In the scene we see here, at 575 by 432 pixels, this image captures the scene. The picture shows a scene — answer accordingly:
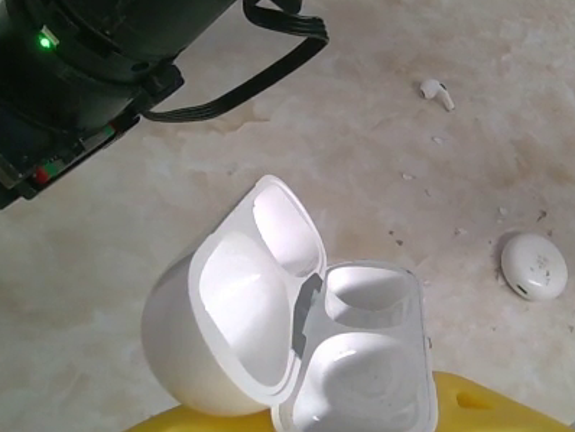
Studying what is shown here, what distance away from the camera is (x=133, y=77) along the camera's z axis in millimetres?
206

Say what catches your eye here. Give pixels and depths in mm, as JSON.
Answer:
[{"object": "charging case", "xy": [354, 376], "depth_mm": 79}]

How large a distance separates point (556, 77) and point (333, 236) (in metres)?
0.326

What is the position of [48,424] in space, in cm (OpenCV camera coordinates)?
(-10.4, 9.1, 26.3)

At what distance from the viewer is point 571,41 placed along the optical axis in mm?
570

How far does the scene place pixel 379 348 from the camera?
8.2 centimetres

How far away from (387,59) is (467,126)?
3.33 inches

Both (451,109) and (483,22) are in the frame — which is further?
(483,22)

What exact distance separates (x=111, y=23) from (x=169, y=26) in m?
0.017

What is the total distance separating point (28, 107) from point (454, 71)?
362 millimetres

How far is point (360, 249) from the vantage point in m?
0.359

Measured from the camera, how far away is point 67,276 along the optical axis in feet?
0.970

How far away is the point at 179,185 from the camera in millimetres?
340

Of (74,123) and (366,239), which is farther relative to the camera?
(366,239)

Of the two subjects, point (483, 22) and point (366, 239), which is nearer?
point (366, 239)

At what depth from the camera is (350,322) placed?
93mm

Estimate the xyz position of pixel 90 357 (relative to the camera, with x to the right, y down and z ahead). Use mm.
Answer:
(-92, 67, 281)

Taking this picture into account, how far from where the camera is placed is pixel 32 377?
0.885ft
